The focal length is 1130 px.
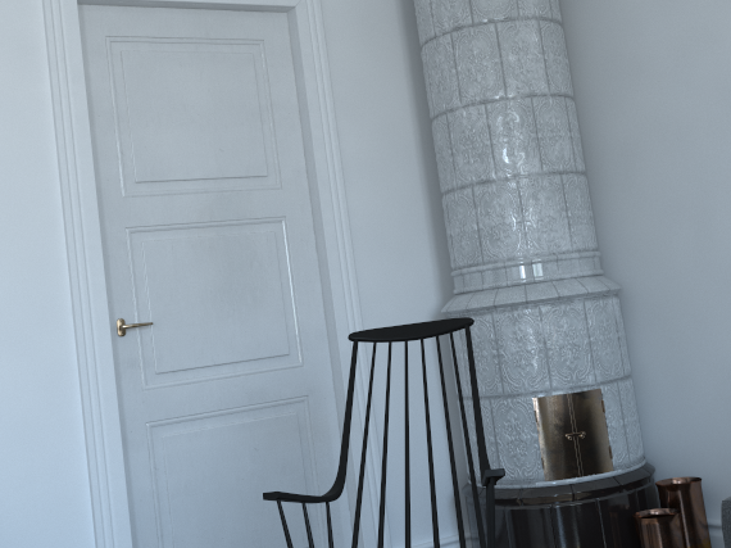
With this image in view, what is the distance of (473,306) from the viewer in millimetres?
4400

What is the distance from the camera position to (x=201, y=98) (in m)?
4.42

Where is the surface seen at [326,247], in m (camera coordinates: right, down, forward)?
(-0.16, -0.11, 4.56)

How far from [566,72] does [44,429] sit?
7.98 ft

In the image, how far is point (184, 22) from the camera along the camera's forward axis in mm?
4414

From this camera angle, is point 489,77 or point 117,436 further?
point 489,77

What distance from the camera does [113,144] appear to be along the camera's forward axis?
422cm

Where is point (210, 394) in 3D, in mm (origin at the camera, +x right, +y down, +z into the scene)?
(-584, 452, 4320)

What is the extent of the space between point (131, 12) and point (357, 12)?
3.29 ft

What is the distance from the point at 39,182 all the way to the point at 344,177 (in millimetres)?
1263

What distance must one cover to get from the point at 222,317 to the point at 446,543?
4.34 feet

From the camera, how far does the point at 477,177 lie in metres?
4.44

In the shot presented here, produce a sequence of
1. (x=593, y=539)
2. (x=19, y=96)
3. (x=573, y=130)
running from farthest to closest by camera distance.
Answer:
(x=573, y=130), (x=593, y=539), (x=19, y=96)

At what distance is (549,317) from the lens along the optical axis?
4312 millimetres

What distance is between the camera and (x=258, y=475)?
4.39 metres

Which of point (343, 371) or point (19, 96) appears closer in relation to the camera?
point (19, 96)

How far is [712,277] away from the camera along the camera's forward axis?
4269 mm

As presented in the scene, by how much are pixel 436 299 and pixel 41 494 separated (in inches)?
70.9

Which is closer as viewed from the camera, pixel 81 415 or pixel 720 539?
pixel 81 415

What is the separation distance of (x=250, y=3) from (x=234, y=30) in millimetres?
131

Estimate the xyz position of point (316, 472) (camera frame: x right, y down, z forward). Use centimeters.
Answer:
(-19, 78, 452)

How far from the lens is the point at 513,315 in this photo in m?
4.33

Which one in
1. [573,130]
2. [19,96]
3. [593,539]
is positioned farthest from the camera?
[573,130]
